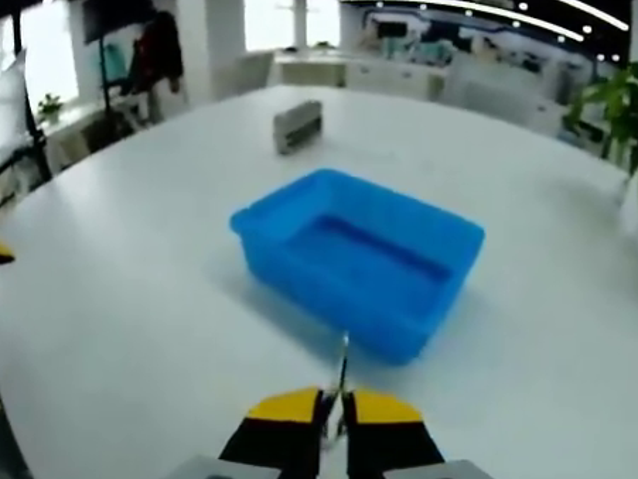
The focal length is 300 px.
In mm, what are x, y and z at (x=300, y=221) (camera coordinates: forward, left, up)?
(295, 18, 18)

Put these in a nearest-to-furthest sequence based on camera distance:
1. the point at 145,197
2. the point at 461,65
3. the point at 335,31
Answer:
the point at 145,197 < the point at 461,65 < the point at 335,31

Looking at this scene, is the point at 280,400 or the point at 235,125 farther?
the point at 235,125

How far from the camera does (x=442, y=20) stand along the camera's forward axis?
3.796 m

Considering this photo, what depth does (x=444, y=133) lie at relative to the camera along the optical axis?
59.1 centimetres

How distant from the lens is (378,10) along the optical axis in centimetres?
437.3

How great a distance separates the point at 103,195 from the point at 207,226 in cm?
24.8

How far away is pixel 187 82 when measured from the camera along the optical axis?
3.361m

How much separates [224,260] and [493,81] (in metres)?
1.487

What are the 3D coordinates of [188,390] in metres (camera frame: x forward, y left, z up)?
(0.167, 0.087, -0.099)

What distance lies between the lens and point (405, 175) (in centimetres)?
40.9

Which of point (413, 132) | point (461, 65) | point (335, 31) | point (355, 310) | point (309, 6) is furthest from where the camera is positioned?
point (335, 31)

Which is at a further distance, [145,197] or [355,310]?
[145,197]

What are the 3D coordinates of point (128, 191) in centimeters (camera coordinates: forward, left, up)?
(39.6, 29.8, 7.5)

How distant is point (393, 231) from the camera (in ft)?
0.894

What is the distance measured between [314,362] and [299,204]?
0.497 ft

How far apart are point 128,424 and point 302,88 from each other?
1.124 meters

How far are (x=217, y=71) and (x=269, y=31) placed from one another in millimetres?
1705

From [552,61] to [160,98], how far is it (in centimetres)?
544.3

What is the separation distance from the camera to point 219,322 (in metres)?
0.214

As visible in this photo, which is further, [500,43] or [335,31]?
[335,31]

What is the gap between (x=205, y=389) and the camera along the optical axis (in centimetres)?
16.9

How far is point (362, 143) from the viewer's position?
1.692 ft
